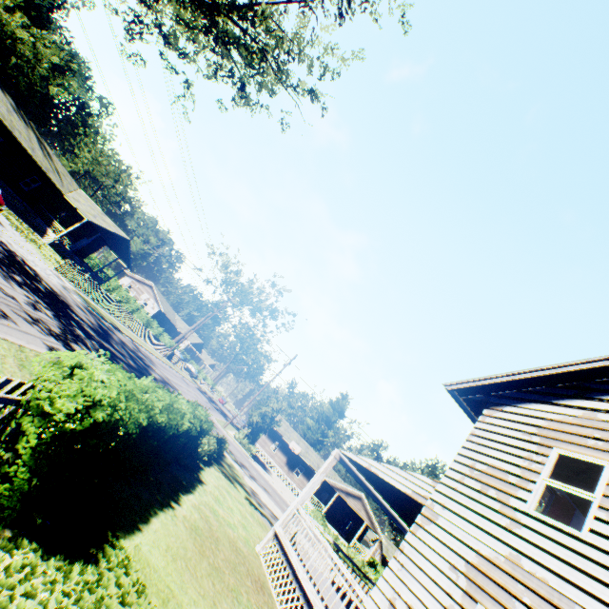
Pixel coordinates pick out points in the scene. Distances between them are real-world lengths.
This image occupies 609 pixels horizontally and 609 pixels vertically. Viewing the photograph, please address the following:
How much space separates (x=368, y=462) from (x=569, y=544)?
580cm

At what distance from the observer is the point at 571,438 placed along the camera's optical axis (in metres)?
6.70

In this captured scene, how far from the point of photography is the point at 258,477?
87.2 feet

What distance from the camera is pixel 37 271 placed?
16.3m

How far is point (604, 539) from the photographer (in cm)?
509

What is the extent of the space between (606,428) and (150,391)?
975 cm

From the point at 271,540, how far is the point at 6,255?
637 inches

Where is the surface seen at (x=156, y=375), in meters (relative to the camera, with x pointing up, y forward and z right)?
(-5.40, 23.20, -11.28)

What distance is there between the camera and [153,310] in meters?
58.0

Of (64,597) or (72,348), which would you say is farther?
(72,348)

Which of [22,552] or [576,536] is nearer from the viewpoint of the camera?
[22,552]

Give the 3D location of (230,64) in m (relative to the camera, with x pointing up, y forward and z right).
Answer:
(17.72, 22.45, -5.44)

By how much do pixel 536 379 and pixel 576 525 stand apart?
5274 millimetres

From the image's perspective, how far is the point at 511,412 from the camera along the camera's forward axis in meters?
8.23

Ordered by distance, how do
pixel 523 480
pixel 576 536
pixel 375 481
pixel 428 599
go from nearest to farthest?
pixel 576 536
pixel 428 599
pixel 523 480
pixel 375 481

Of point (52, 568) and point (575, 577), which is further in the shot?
point (575, 577)

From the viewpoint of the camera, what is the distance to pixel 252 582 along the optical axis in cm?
828

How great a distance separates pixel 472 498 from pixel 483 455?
115 centimetres

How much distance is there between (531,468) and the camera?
6.75 metres

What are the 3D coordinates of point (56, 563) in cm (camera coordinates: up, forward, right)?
(-323, 380, -309)

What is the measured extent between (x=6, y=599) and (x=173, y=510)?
5.20 metres

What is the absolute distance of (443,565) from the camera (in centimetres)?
639

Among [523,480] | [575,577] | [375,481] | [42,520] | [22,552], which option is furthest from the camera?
[375,481]
